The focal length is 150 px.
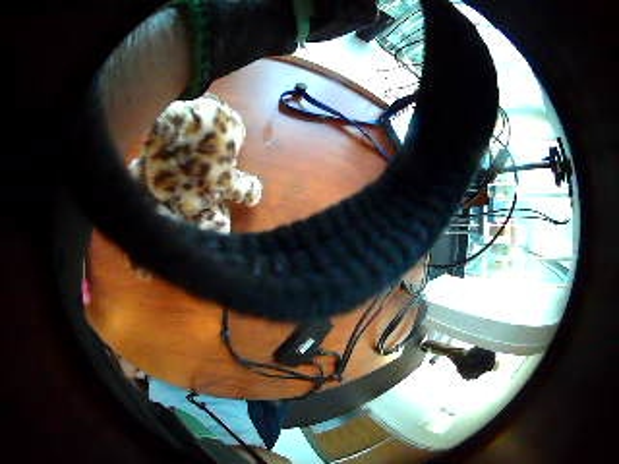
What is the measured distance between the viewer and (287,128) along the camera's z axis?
0.590ft

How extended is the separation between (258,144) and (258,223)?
99 millimetres

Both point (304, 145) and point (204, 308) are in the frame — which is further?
point (304, 145)

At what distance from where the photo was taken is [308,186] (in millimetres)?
183

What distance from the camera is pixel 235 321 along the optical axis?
0.143 meters

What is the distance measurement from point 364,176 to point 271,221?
15.5cm

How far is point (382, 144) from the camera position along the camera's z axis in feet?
0.776

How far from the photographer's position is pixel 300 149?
0.588 feet

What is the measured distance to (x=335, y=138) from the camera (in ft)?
0.678

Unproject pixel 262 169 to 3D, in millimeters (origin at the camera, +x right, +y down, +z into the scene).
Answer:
(-61, -64, 160)

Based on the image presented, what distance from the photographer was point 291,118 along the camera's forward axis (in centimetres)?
18.4

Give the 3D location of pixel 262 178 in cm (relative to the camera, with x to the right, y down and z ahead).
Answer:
(-6.1, -5.2, 16.1)

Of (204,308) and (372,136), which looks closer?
(204,308)

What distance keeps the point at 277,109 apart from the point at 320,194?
0.483ft

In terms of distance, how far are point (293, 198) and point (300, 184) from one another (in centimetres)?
2.0

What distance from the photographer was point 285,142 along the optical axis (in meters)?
0.173

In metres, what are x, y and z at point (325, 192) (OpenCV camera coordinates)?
(0.016, -0.042, 0.192)

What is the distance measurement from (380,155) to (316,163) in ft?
0.429

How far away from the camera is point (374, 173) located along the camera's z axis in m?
0.224

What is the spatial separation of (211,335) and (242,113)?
30.0 centimetres
